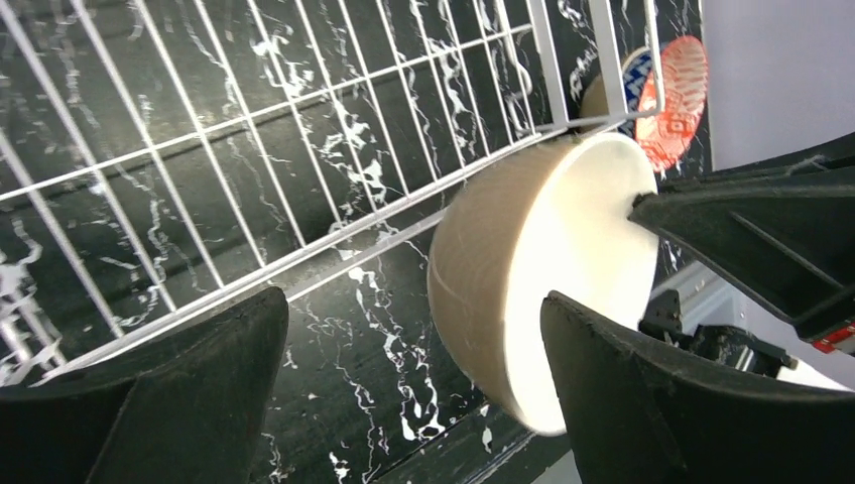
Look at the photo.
How big is the sideways gap from the hand to the tan bowl @ <526, 244>, and which way?
A: 0.034 metres left
B: 0.034 metres right
Answer: B: 0.034 metres right
Would moving the gripper 0.043 metres in its pointing direction leave it still before the rack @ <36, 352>?
A: Yes
B: No
Answer: B: No
What's the distance from my viewpoint to the tan bowl @ <526, 244>?
A: 0.131 metres
B: 0.087 metres
C: 0.058 metres
D: 0.196 metres
Answer: A: 0.131 metres
Is the rack leftwards compared to the claw?
A: No
B: Yes
Answer: B: Yes
